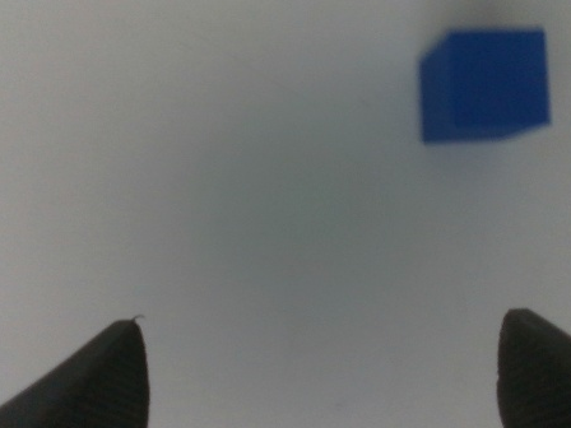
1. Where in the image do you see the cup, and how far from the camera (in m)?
No cup in view
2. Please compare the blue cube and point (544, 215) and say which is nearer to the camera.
blue cube
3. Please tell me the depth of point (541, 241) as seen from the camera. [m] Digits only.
0.320
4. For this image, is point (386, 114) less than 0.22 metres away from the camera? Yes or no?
No
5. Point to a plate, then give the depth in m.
Plate not found
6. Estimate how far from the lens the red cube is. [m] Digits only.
Not in frame
